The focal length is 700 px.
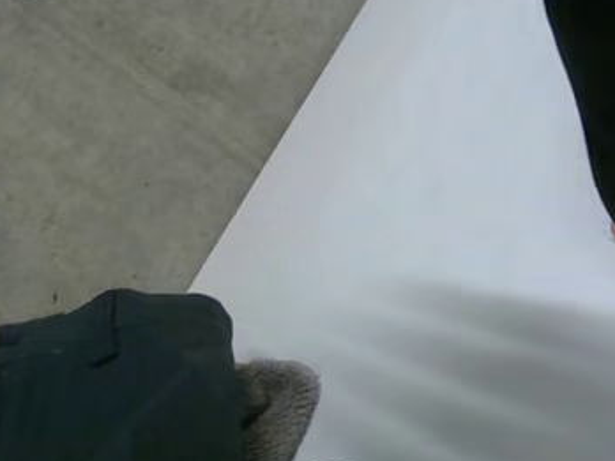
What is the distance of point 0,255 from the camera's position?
575mm

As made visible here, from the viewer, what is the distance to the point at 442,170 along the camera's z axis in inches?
15.39

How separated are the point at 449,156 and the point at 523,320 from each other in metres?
0.135

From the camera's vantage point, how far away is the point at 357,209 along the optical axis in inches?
17.53

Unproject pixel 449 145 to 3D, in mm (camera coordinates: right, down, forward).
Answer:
(79, -48, 399)

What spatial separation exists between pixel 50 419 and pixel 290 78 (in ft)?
1.534

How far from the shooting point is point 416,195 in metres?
0.399

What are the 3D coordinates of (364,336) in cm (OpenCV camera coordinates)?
(2.8, 5.3, 35.9)

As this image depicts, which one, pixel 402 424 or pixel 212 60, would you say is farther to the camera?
pixel 212 60

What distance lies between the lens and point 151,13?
623mm

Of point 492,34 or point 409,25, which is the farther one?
point 409,25

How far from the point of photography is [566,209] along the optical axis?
0.975ft

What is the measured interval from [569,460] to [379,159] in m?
0.261

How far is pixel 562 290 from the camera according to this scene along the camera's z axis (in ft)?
0.904

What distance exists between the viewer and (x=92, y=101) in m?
0.603

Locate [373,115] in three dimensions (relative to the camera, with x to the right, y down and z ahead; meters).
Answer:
(0.048, -0.085, 0.517)

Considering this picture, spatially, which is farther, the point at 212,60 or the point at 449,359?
the point at 212,60

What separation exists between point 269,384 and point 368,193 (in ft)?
0.493

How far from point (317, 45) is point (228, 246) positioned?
231 mm

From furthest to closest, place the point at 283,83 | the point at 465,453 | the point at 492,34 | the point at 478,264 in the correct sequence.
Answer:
the point at 283,83, the point at 492,34, the point at 478,264, the point at 465,453

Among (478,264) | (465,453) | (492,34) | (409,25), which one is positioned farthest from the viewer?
(409,25)

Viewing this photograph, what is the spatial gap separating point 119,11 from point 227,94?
126mm

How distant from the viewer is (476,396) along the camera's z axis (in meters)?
0.280
